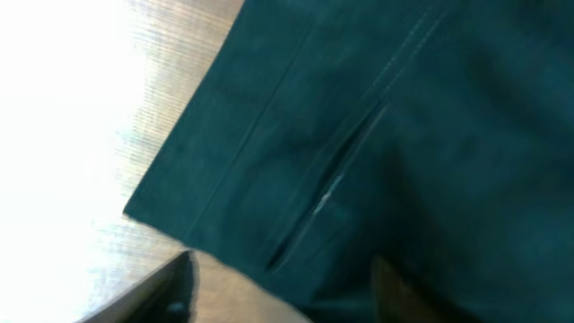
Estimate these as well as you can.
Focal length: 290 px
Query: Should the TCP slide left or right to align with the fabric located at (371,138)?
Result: right
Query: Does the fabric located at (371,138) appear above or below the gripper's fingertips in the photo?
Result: above
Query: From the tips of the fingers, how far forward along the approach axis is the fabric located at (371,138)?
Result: 0.119 m
